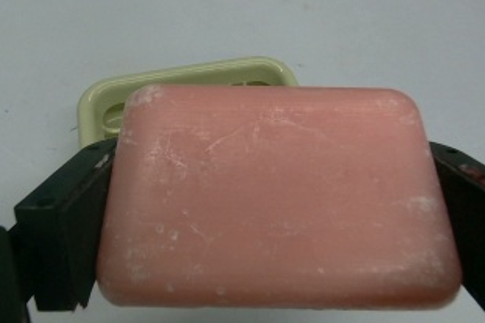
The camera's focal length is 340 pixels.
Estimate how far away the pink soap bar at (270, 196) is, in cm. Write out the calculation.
Real span ≈ 7.3 cm
Endpoints: (109, 194), (441, 200)
Span in the image = sqrt((441 - 109)^2 + (200 - 194)^2) = 332 px
Depth = focal length * real span / span in the image = 340 * 7.3 / 332 = 7.5 cm
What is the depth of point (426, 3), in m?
0.307
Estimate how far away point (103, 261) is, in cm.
6.9
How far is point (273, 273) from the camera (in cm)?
6.6
